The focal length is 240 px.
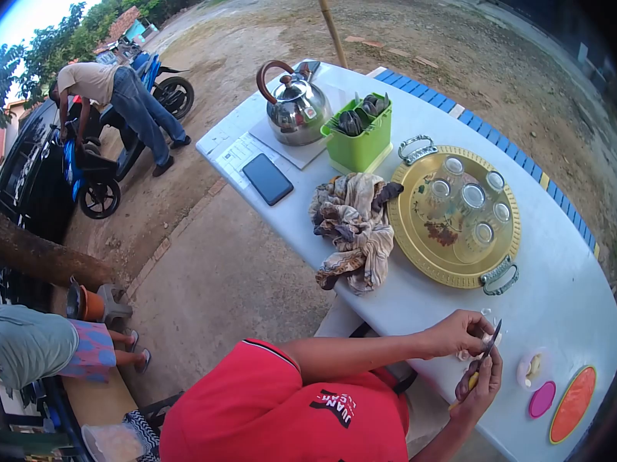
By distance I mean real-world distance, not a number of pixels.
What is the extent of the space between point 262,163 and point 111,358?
1433 millimetres

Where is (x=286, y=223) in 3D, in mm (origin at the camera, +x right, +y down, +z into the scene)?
(-52, -17, 555)

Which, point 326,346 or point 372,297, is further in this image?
point 372,297

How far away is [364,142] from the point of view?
0.430 m

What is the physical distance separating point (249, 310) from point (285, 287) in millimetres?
236

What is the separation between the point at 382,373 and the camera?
433mm

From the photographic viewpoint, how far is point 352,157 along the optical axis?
0.477 metres

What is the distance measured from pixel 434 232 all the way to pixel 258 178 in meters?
0.446

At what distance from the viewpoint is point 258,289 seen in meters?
1.192

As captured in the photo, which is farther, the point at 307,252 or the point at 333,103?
the point at 333,103

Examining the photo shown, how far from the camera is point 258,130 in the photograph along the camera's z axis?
682 mm

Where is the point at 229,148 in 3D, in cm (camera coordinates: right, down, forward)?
(-24.6, -26.2, 68.7)

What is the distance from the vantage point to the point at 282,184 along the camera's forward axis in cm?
58.1

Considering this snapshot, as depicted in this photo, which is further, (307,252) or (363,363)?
(307,252)

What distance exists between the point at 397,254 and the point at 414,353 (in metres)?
0.209

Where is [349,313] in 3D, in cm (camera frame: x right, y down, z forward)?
(10.7, 21.0, 57.5)

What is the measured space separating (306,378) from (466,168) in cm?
55.9

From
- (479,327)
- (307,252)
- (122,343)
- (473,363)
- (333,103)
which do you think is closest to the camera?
(473,363)

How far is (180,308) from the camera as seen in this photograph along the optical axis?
1.283m

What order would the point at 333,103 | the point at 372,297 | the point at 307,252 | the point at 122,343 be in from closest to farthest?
the point at 372,297, the point at 307,252, the point at 333,103, the point at 122,343

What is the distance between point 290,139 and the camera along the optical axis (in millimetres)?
616

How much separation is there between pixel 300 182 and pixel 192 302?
44.38 inches

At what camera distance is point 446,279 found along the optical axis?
0.388 metres
